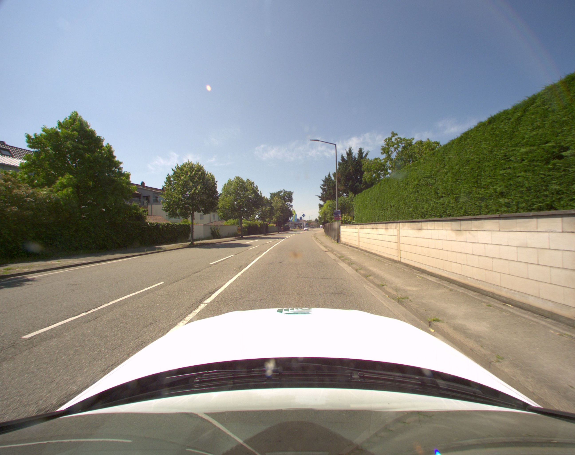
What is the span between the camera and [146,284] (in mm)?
5856

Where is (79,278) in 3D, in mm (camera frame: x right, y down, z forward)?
(-6704, 1627, 6818)

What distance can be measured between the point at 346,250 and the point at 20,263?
15835 millimetres

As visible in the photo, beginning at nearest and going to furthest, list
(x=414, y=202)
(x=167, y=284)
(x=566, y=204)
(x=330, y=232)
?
1. (x=566, y=204)
2. (x=167, y=284)
3. (x=414, y=202)
4. (x=330, y=232)

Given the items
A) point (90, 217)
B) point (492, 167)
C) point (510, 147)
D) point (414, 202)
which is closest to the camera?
point (510, 147)

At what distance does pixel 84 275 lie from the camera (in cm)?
708

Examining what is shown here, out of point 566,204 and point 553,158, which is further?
point 553,158

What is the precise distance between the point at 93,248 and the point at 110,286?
39.1ft

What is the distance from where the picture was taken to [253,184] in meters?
31.2

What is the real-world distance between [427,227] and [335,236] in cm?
1475

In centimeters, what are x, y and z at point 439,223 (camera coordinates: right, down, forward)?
(380, -6, 554)

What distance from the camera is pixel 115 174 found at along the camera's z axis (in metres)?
15.8

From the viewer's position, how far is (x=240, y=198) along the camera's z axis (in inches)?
1329

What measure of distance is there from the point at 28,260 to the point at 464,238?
17920 mm

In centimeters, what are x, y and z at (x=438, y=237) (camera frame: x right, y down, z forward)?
(382, 28, 558)

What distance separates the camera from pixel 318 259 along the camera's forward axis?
998 centimetres

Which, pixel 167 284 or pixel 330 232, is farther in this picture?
pixel 330 232

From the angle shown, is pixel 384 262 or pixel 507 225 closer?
pixel 507 225

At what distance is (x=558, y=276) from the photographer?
119 inches

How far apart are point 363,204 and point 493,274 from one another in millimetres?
10473

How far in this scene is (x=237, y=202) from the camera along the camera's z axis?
28.4 m

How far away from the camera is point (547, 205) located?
3785 millimetres

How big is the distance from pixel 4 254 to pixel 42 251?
1.34 meters
